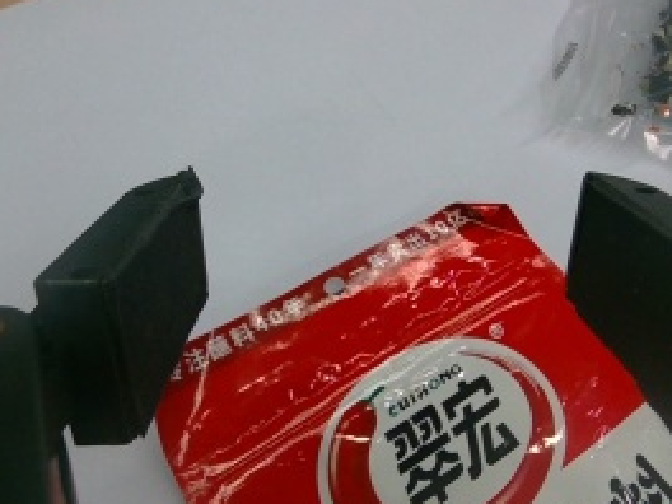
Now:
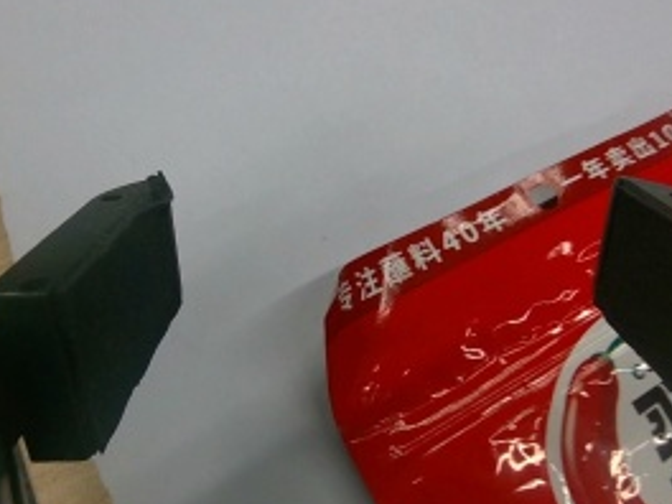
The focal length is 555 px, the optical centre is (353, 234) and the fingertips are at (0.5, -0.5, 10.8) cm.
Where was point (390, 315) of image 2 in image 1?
[209, 383]
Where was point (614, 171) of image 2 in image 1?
[391, 261]
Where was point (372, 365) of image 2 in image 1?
[193, 423]
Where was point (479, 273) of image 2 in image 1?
[279, 348]
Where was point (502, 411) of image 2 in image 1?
[288, 451]
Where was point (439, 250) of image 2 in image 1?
[252, 332]
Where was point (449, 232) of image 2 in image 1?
[261, 318]
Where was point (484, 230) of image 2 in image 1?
[287, 314]
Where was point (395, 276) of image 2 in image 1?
[218, 353]
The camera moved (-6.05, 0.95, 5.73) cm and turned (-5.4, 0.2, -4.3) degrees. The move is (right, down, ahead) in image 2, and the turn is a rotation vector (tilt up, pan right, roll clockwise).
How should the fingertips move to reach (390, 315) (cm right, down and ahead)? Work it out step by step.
Match in image 1: (209, 383)
Lens distortion: small
With the camera's turn undone = (209, 383) rotated by (5.4, -0.2, 4.3) degrees = (201, 317)
Parallax in x = 201 - 390 = -189 px
Pixels from centre = 201 - 353 = -152 px
Depth = (focal length · move right - pixels from centre · move ahead) / parallax = (555 · (-6.05) - (-152) · 5.73) / (-189) = (-3357.75 - (-870.96)) / (-189) = -2486.79 / (-189) = 13.2 cm
Right of the camera = (x - centre x) · depth / focal length = (390 - 353) · 13.2 / 555 = 0.9 cm
Down from the camera = (y - centre y) · depth / focal length = (315 - 234) · 13.2 / 555 = 1.9 cm
From the fingertips = (right, down, depth) - fingertips = (0.9, 1.9, 13.2) - (0.5, -0.5, 10.8) = (0.4, 2.4, 2.4) cm
Between the fingers? no
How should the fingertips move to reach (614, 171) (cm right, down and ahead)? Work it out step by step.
Match in image 1: (391, 261)
Lens distortion: small
With the camera's turn undone = (391, 261) rotated by (5.4, -0.2, 4.3) degrees = (389, 211)
Parallax in x = 389 - 614 = -225 px
Pixels from centre = 389 - 353 = 36 px
Depth = (focal length · move right - pixels from centre · move ahead) / parallax = (555 · (-6.05) - 36 · 5.73) / (-225) = (-3357.75 - 206.28) / (-225) = -3564.03 / (-225) = 15.8 cm
Right of the camera = (x - centre x) · depth / focal length = (614 - 353) · 15.8 / 555 = 7.4 cm
Down from the camera = (y - centre y) · depth / focal length = (171 - 234) · 15.8 / 555 = -1.8 cm
From the fingertips = (right, down, depth) - fingertips = (7.4, -1.8, 15.8) - (0.5, -0.5, 10.8) = (6.9, -1.3, 5.0) cm
Between the fingers? no
